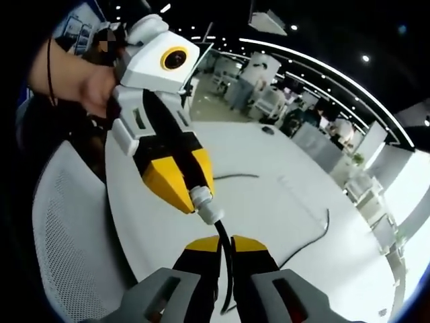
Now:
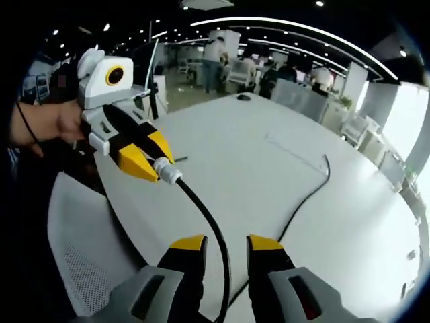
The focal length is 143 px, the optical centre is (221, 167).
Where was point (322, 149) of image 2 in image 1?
[325, 201]
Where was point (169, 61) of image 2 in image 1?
[206, 66]
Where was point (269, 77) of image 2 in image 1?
[294, 115]
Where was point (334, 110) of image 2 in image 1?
[345, 163]
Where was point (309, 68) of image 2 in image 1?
[334, 118]
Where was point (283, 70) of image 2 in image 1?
[309, 112]
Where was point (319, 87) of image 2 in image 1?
[338, 139]
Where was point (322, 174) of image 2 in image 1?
[321, 227]
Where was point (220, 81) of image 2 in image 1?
[247, 104]
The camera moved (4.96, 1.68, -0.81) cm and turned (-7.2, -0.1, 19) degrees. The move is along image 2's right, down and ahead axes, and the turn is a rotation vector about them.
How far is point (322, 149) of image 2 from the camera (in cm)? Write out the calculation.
In image 1: (325, 201)
Lens distortion: too large to triangulate
Estimated depth ≈ 58.9 cm
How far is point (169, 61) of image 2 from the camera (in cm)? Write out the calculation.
In image 1: (206, 66)
Lens distortion: too large to triangulate
Estimated depth ≈ 380.1 cm
